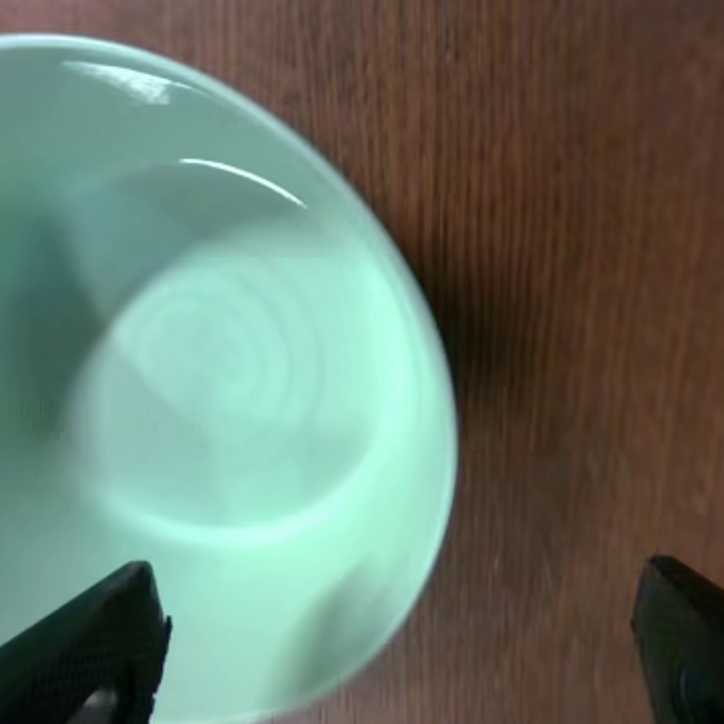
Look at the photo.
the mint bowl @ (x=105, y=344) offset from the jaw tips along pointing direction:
2.5 inches
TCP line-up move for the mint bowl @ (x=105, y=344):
left: 2.6 inches, up: 0.4 inches
